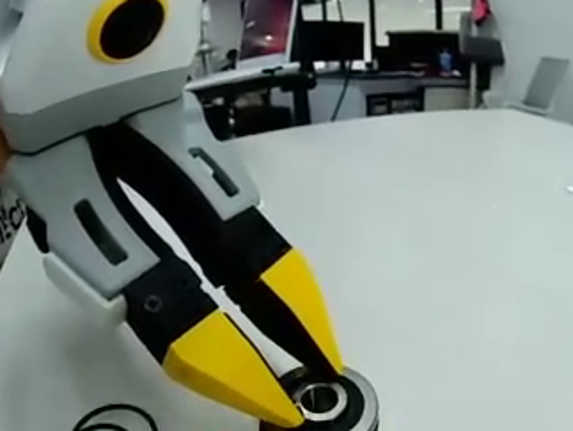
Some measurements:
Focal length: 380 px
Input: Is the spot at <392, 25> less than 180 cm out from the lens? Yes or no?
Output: No.
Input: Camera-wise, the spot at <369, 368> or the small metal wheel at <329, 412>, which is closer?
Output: The small metal wheel at <329, 412>.
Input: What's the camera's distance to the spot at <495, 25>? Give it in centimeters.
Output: About 193.8 cm.
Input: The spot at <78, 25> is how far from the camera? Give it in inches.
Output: About 2.9 in.
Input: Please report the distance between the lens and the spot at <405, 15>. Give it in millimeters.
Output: About 3556 mm.
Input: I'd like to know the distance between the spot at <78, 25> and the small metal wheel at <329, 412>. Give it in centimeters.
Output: About 13.7 cm.
